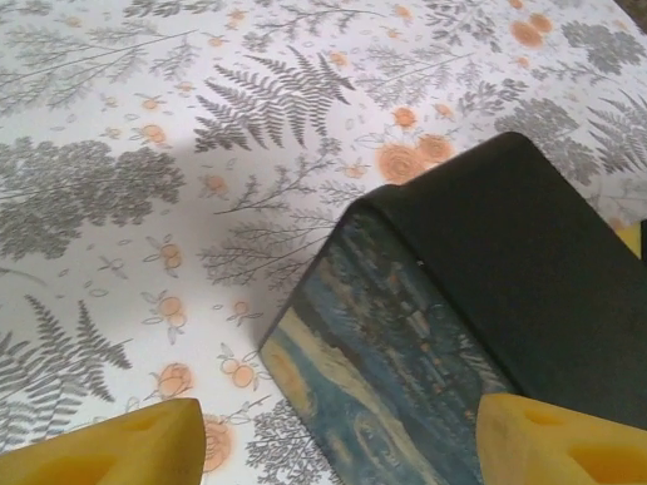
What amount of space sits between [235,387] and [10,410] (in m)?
0.114

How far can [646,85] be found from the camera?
57.1cm

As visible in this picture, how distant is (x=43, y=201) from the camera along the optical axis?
30.7cm

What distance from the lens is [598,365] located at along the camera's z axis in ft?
0.490

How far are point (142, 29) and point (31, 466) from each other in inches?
15.65

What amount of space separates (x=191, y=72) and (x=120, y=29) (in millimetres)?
66

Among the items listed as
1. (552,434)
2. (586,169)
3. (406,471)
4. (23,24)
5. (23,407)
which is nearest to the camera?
(552,434)

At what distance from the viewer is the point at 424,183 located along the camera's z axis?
0.523 feet

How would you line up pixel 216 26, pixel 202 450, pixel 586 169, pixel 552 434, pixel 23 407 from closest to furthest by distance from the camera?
1. pixel 552 434
2. pixel 202 450
3. pixel 23 407
4. pixel 216 26
5. pixel 586 169

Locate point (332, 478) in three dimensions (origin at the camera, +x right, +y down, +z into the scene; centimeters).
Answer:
(0.5, 13.5, 27.9)

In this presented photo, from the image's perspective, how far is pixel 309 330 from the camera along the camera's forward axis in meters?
0.224

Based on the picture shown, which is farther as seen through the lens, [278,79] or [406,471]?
[278,79]

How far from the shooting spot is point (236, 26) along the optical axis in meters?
0.424

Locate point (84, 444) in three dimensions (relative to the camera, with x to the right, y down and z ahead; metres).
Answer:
(-0.036, 0.030, 0.074)

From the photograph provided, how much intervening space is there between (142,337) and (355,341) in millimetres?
150

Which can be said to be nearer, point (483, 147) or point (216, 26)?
point (483, 147)

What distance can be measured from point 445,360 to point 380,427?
7.1 centimetres

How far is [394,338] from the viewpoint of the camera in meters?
0.171

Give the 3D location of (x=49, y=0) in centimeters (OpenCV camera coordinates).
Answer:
(-21.4, -18.9, 38.1)

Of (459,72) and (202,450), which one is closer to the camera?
(202,450)

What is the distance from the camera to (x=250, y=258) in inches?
12.87

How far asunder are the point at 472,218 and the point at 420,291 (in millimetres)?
31

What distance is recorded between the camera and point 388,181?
0.391m
